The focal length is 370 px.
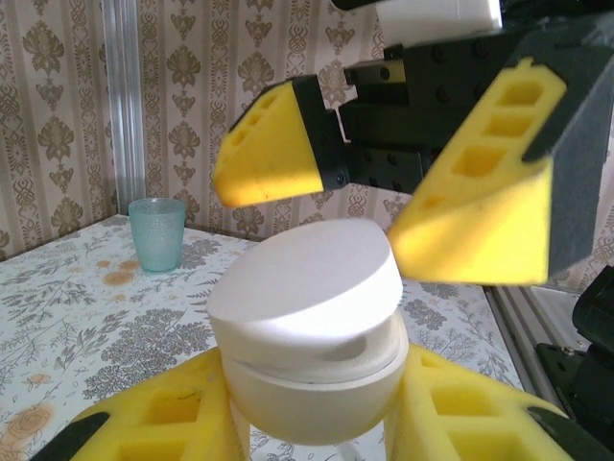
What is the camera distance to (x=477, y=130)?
0.311 feet

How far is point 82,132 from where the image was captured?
2.149 feet

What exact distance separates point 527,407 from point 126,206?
83.5 centimetres

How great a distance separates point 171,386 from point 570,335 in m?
0.597

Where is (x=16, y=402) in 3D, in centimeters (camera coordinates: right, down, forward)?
(-25.6, 15.0, 32.3)

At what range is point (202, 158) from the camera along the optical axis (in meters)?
0.736

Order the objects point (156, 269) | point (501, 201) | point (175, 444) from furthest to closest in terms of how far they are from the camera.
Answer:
point (156, 269)
point (501, 201)
point (175, 444)

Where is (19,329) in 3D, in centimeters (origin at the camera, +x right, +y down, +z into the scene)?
(-32.0, 10.9, 40.7)

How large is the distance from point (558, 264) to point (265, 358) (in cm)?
8.0

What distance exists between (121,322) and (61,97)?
15.99 inches

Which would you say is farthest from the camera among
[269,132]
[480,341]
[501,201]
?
[480,341]

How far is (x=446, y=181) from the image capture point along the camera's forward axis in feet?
0.294

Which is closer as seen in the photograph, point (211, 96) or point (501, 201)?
point (501, 201)

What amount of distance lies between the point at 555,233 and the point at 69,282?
22.54 inches

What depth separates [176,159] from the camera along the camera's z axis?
75.0 centimetres

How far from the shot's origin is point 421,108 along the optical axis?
15.7 cm

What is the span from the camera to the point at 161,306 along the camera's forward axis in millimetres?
478

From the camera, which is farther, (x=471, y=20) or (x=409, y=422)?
(x=471, y=20)

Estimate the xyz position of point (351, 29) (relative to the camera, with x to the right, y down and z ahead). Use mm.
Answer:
(67, -326, 601)

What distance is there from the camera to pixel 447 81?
5.54 inches

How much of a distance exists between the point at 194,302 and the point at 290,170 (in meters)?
0.364

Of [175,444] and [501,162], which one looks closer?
[175,444]

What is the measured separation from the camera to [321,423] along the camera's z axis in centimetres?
6.6
